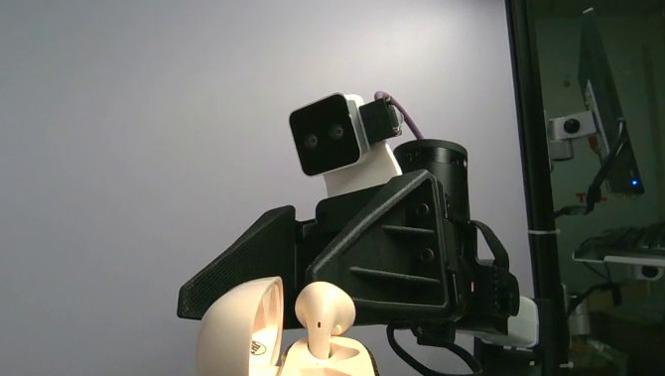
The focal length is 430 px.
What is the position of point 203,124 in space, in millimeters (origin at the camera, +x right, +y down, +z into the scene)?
(-200, -99, 668)

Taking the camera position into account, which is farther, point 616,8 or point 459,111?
point 616,8

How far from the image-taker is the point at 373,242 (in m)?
0.176

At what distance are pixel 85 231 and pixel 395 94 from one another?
0.524 m

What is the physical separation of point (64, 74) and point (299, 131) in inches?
22.83

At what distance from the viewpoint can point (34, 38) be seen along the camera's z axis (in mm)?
655

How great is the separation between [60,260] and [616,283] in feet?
2.880

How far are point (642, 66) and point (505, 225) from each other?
1.054 meters

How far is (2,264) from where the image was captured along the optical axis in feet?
2.061

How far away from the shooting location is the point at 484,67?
0.709 meters

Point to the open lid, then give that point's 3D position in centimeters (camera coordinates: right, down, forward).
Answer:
(237, 344), at (-2.1, 3.5, 9.5)

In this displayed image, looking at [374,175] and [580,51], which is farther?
[580,51]

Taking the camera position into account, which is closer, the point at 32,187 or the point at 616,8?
the point at 32,187

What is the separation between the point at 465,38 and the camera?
711 mm

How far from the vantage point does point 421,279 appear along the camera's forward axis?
18.2 cm

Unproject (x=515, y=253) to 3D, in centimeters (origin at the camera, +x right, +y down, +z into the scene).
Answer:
(29.4, 10.5, 69.7)

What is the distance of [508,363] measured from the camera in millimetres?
486

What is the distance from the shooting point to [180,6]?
679 mm
